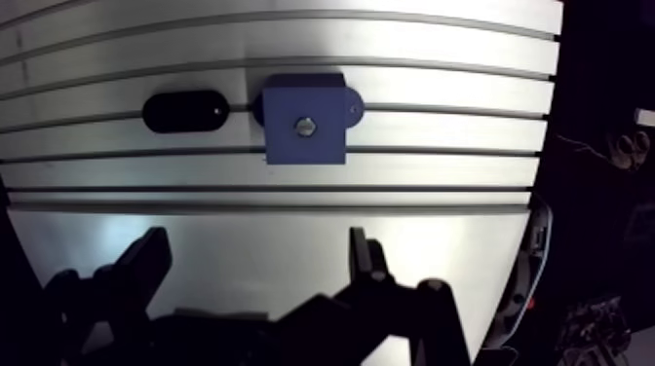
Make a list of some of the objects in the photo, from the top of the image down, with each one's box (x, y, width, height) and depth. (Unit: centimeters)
- blue square block: [262, 75, 85, 90], 32.4 cm
- black oval plate: [142, 91, 88, 42], 38.1 cm

